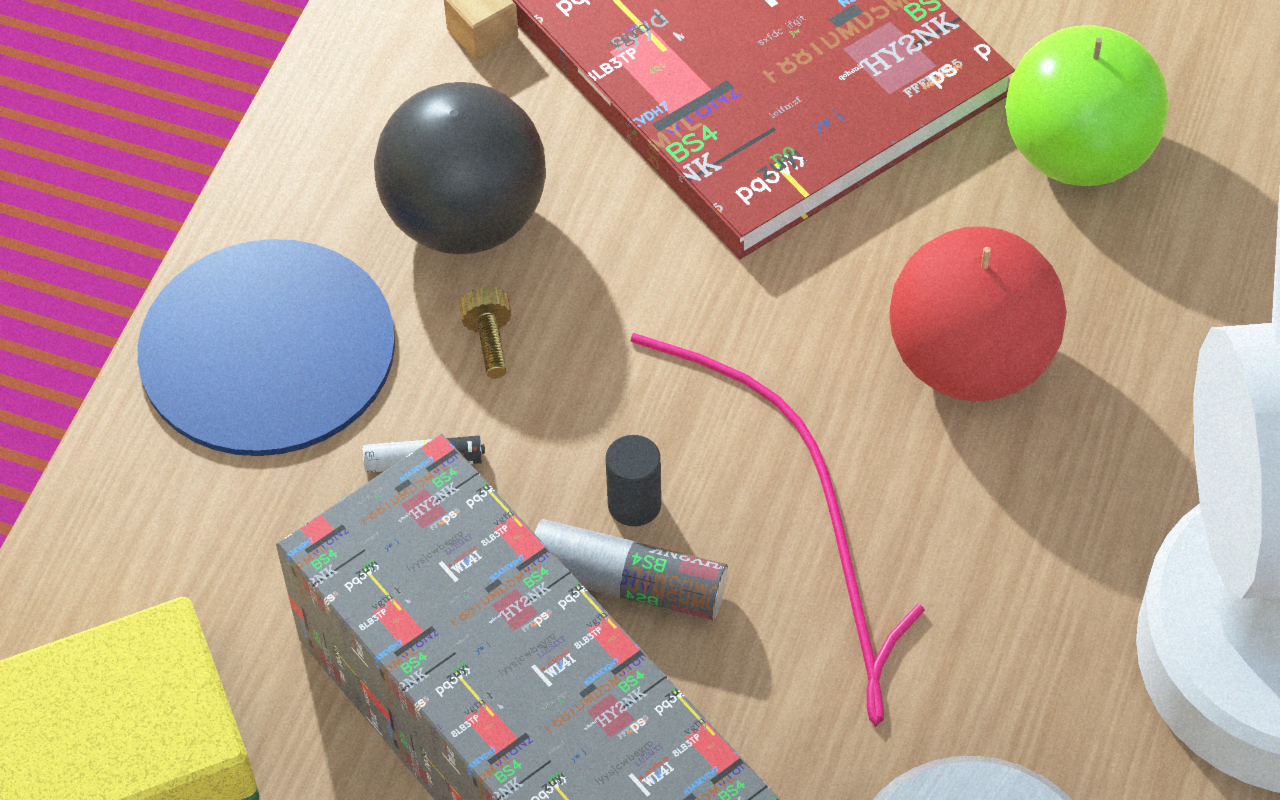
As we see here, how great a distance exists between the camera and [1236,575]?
88.2 centimetres

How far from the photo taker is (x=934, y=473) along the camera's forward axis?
1045 mm

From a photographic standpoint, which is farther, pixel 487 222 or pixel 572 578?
pixel 487 222

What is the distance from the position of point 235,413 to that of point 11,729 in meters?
0.16

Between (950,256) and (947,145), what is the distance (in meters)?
0.12

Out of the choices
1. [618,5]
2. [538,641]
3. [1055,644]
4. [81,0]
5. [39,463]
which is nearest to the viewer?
[538,641]

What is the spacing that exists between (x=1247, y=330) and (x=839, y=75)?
11.96 inches

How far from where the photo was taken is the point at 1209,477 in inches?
35.75

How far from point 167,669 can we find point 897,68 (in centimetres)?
39.0

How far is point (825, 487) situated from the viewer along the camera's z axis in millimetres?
1038

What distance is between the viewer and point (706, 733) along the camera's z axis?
0.91 metres

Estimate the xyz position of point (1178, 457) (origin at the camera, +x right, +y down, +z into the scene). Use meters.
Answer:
(0.202, 0.022, 1.047)

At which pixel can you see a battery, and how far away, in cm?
[637,570], 100.1 cm

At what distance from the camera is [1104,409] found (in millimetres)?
1060

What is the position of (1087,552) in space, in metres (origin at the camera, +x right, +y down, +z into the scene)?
(0.164, 0.056, 1.025)

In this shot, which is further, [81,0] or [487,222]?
[81,0]

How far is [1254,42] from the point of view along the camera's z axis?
115.8 cm

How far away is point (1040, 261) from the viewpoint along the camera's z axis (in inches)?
40.67
